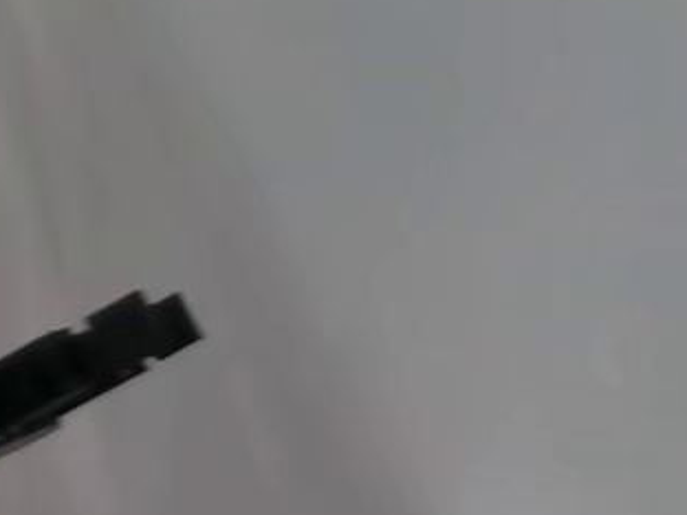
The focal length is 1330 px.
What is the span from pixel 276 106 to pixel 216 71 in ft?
0.250

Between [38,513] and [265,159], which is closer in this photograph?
[265,159]

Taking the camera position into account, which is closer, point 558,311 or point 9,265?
point 558,311

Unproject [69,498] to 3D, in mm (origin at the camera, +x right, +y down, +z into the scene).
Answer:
(-290, 256, 1401)

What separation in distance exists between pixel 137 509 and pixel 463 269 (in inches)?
23.79

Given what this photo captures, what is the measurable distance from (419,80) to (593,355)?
18.8 cm

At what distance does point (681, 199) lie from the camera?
24.46 inches

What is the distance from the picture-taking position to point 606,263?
26.34 inches

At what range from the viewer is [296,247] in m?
0.910

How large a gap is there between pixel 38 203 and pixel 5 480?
0.443 meters

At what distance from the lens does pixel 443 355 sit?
0.799m

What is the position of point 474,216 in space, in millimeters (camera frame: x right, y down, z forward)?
(73, -23, 747)

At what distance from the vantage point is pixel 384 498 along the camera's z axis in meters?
0.888

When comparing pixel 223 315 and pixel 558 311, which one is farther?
pixel 223 315

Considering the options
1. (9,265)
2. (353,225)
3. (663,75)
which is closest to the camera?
(663,75)

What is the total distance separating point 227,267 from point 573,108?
396 millimetres

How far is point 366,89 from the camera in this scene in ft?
2.638

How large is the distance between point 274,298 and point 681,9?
1.401ft

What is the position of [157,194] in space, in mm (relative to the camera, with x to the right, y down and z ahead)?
(-149, -50, 1068)

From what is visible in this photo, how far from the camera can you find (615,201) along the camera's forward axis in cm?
65.6

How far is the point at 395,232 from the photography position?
31.95 inches

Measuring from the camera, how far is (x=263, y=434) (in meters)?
1.010

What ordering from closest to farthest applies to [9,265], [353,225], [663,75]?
[663,75], [353,225], [9,265]
